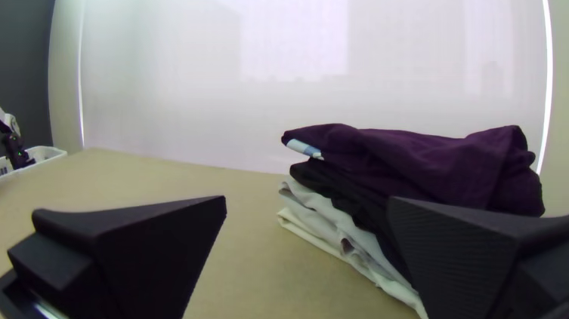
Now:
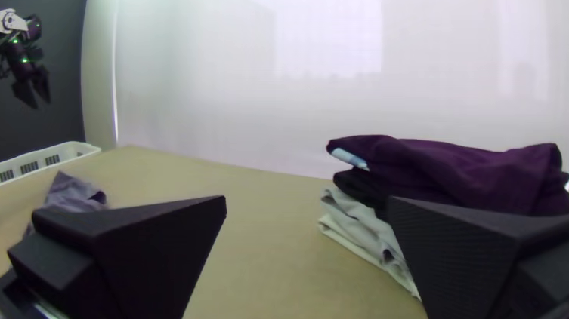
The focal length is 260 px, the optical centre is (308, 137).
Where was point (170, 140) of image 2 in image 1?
[134, 142]
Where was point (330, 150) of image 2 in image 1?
[285, 141]
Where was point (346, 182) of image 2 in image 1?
[302, 173]
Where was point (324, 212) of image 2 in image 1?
[283, 205]
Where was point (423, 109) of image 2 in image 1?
[384, 103]
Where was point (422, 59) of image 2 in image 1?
[383, 53]
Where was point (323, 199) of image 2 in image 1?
[281, 192]
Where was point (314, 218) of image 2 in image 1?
[274, 211]
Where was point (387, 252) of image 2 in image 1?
[345, 241]
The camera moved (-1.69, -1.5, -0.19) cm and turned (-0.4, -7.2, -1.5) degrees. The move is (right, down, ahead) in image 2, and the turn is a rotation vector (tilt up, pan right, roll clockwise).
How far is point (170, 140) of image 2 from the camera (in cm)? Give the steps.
In image 1: (134, 142)
Lens distortion: too large to triangulate
Depth ≈ 92.6 cm
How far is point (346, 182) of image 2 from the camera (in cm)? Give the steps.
In image 1: (302, 173)
Lens distortion: small
With the camera's turn undone = (302, 173) rotated by (0.4, 7.2, 1.5) degrees = (334, 172)
Parallax in x = 334 - 346 = -12 px
Pixels from centre = 334 - 308 = 26 px
Depth = (focal length × move right - pixels from centre × move ahead) / parallax = (260 × (-1.69) - 26 × (-0.19)) / (-12) = (-439.4 - (-4.94)) / (-12) = -434.46 / (-12) = 36.2 cm
